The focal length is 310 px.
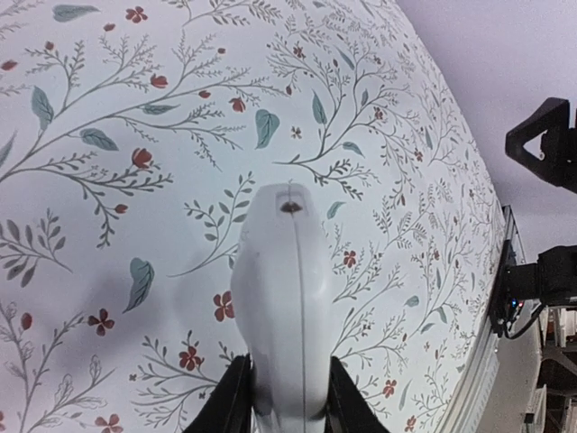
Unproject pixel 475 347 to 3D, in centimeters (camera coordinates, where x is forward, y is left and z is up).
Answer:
(34.0, -26.1, -18.7)

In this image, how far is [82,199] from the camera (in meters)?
0.13

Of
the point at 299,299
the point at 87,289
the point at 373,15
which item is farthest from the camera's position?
the point at 373,15

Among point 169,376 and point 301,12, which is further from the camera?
point 301,12

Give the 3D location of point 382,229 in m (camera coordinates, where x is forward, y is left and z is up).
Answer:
(0.259, -0.084, -0.015)

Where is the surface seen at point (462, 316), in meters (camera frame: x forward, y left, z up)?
(0.325, -0.219, -0.130)

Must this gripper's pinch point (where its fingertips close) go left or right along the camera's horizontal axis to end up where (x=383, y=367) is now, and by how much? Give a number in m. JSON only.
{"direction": "right", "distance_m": 0.081}

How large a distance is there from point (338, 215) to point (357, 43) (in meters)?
0.22

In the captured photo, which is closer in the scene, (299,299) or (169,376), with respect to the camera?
(299,299)

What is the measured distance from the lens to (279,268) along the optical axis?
6.0 centimetres

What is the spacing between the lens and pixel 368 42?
333mm

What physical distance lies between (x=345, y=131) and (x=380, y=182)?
0.186ft

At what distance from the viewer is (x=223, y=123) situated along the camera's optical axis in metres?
0.19

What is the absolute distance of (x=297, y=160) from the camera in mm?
219

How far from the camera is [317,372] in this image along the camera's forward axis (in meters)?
0.07

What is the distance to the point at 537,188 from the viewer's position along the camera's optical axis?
0.51 meters

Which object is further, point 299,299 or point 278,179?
point 278,179

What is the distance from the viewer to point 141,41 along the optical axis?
165 mm

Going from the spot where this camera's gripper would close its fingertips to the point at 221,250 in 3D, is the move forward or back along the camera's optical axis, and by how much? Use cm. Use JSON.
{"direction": "forward", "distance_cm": 7.7}

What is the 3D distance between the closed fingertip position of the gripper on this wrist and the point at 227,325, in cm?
7.7

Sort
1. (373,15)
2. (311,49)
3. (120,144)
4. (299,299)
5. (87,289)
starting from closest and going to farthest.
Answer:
(299,299)
(87,289)
(120,144)
(311,49)
(373,15)

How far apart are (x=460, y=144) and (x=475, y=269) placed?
7.86 inches

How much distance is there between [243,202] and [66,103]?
12.1cm

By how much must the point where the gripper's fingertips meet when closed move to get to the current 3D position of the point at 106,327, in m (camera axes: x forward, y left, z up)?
(0.032, 0.087, -0.003)

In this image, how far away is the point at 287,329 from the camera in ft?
0.20

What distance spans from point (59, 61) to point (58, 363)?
16.3 cm

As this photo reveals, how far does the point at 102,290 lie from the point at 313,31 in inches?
11.29
